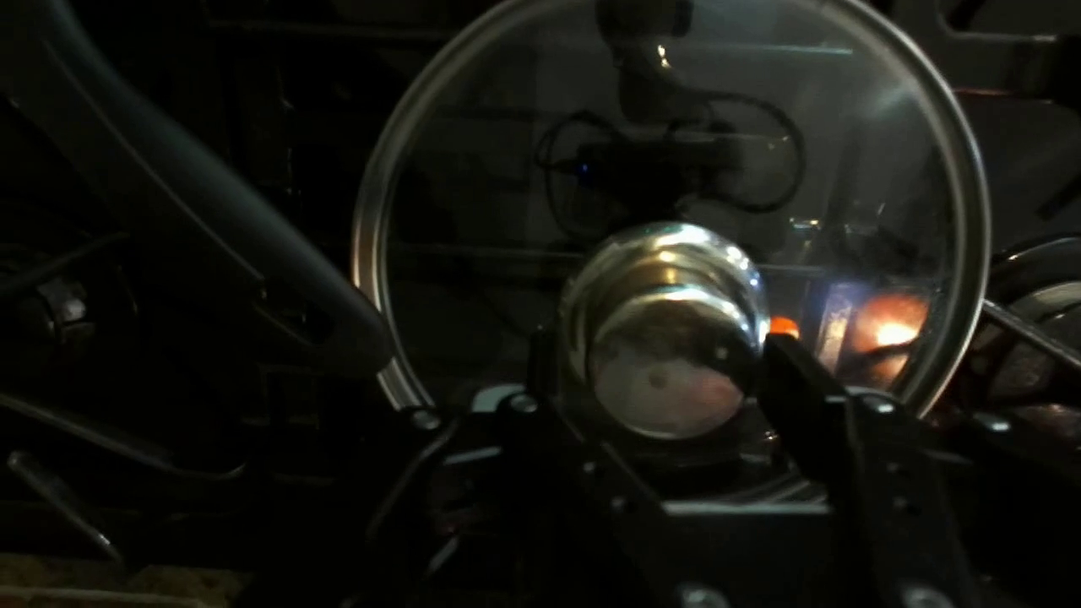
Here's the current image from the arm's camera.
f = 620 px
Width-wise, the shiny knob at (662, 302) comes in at 5.4cm.
